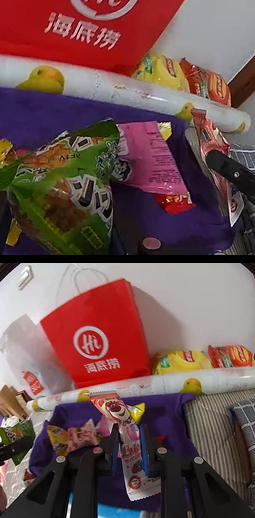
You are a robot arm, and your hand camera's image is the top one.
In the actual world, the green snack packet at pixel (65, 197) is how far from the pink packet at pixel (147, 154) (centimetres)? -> 17.2
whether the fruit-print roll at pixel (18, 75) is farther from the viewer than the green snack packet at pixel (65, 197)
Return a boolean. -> True
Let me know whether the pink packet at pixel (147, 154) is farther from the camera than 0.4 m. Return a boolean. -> False
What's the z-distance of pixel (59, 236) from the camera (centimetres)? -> 7.8
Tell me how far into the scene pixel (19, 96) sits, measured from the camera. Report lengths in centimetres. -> 23.1
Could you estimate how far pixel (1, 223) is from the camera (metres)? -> 0.077
